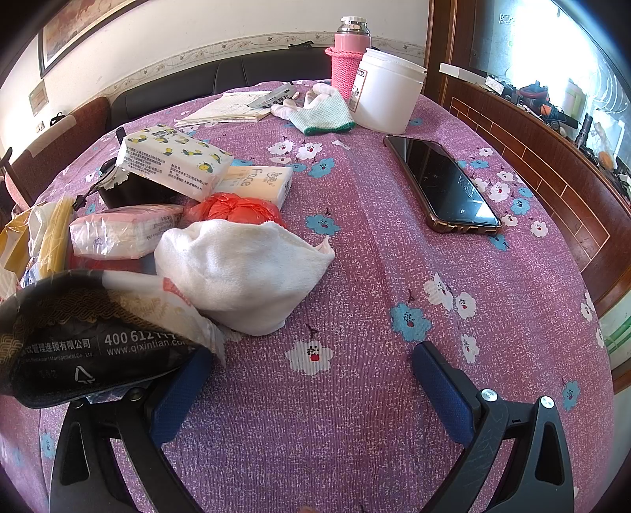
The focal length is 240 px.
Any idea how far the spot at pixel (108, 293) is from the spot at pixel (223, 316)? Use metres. Roughly 0.054 metres.
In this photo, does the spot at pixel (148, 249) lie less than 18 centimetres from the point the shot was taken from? yep
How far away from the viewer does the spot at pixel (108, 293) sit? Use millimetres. Somewhere near 62 millimetres.
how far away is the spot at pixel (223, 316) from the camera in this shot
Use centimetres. It's 10.5 centimetres away.
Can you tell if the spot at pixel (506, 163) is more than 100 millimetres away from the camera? yep
